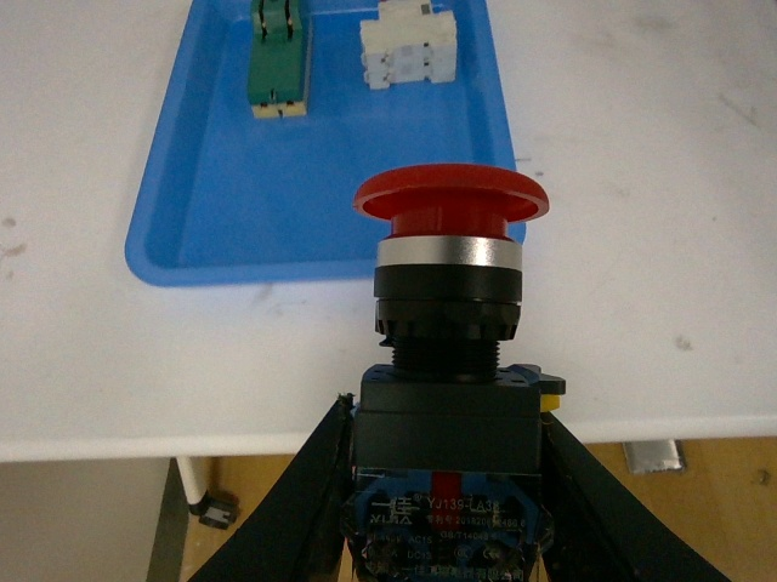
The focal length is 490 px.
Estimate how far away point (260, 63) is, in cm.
39.2
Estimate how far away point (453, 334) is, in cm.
8.0
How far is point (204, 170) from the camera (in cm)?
38.5
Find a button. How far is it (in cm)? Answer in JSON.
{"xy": [449, 261], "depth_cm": 8.0}
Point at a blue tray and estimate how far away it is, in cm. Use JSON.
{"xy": [243, 206], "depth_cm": 36.8}
